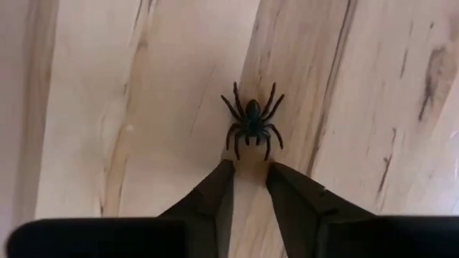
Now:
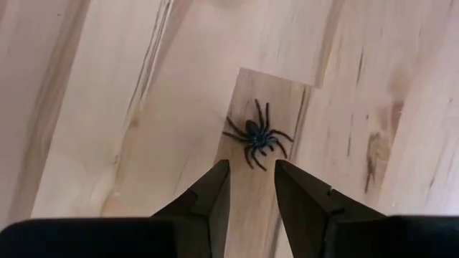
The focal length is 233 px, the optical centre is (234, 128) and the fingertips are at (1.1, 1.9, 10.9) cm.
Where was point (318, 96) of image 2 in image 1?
out of view
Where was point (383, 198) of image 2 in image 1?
[439, 128]
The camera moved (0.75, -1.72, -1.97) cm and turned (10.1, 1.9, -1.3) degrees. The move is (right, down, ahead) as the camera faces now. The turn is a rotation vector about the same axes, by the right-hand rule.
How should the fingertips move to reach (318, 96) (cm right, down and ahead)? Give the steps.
Match in image 1: out of view, so can't triangulate
Estimated depth ≈ 12.0 cm
Right of the camera = (x - centre x) · depth / focal length = (318 - 234) · 12.0 / 233 = 4.3 cm
Down from the camera = (y - centre y) · depth / focal length = (96 - 128) · 12.0 / 233 = -1.6 cm
From the fingertips = (right, down, depth) - fingertips = (4.3, -1.6, 12.0) - (1.1, 1.9, 10.9) = (3.2, -3.5, 1.1) cm
Between the fingers? no
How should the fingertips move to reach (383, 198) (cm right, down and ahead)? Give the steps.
Match in image 1: (439, 128)
Lens distortion: small
Corrected for the turn = (439, 128) rotated by (-10.1, -1.9, 1.3) degrees = (429, 173)
Disparity in x = 429 - 383 = 46 px
Pixels from centre = 429 - 234 = 195 px
Depth = (focal length · move right - pixels from centre · move ahead) / disparity = (233 · 0.75 - 195 · (-1.97)) / 46 = (174.75 - (-384.15)) / 46 = 558.9 / 46 = 12.2 cm
Right of the camera = (x - centre x) · depth / focal length = (383 - 234) · 12.2 / 233 = 7.8 cm
Down from the camera = (y - centre y) · depth / focal length = (198 - 128) · 12.2 / 233 = 3.7 cm
From the fingertips = (right, down, depth) - fingertips = (7.8, 3.7, 12.2) - (1.1, 1.9, 10.9) = (6.7, 1.8, 1.3) cm
Between the fingers? no
